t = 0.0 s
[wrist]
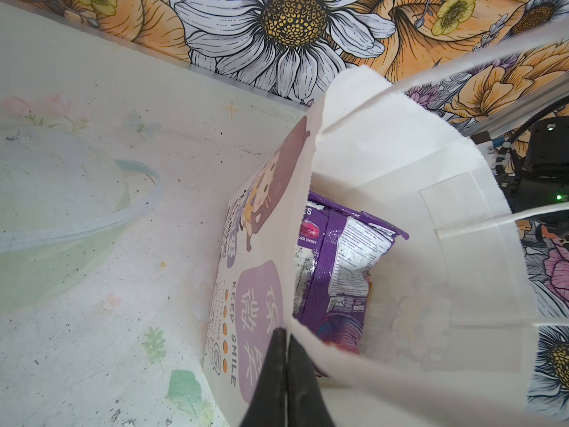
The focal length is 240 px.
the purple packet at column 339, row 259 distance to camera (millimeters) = 188
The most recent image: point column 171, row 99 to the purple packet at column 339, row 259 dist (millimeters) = 355
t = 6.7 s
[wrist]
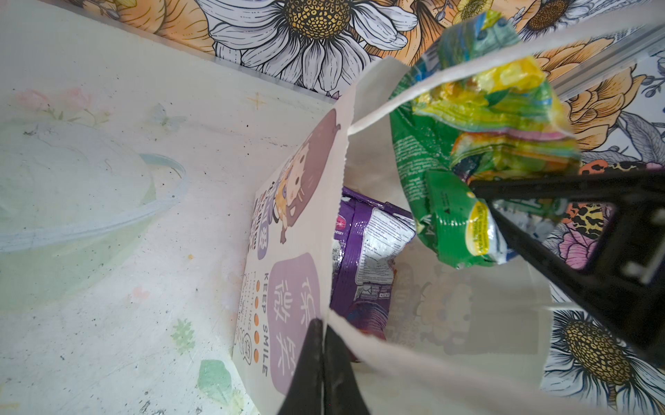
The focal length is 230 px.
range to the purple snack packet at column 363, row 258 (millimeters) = 187
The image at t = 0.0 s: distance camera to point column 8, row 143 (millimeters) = 273
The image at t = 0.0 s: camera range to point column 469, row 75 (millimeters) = 477
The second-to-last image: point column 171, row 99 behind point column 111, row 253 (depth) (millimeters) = 91
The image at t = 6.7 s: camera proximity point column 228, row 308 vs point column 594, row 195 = point column 594, row 195
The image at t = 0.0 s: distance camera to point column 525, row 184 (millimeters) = 317
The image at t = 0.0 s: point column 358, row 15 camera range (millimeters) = 367
